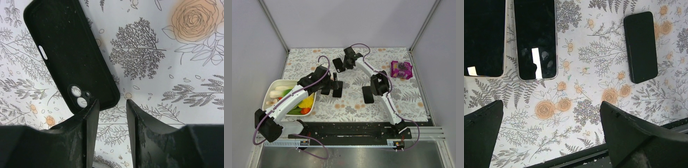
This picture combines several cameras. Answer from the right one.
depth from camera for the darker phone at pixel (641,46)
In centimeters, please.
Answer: That's 35.5 centimeters.
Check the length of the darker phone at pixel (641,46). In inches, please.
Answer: Around 5.8 inches, longest side.
